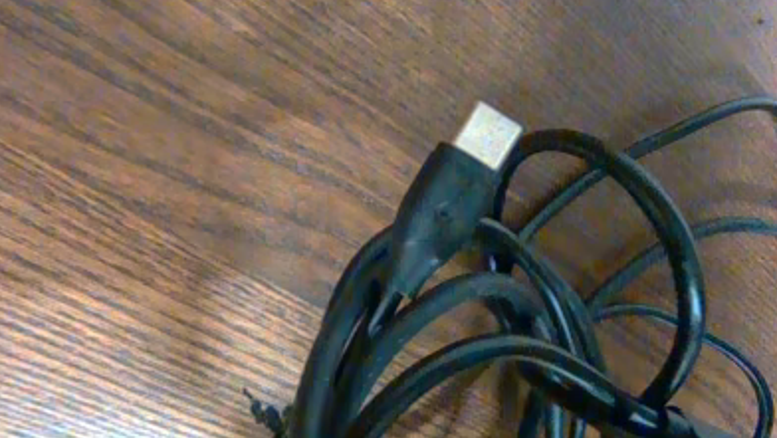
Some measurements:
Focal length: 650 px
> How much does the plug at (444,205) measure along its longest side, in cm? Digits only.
2.9
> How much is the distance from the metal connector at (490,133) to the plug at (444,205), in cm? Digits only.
1.2
